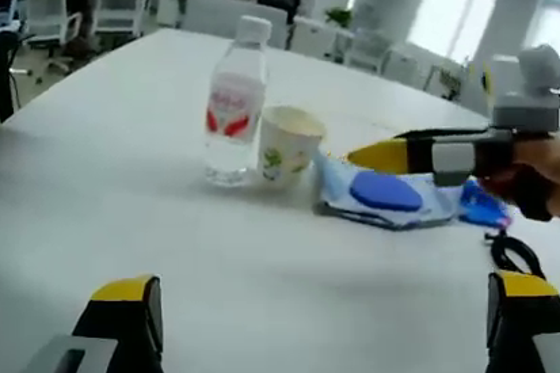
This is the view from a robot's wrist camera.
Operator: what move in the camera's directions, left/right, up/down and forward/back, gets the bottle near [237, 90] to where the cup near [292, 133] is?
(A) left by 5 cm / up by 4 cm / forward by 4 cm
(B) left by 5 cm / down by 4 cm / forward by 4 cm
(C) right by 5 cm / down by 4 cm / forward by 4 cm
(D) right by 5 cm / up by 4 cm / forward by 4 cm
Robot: C
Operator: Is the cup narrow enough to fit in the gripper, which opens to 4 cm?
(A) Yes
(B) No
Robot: B
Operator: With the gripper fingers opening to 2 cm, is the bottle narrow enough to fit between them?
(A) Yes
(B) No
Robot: B
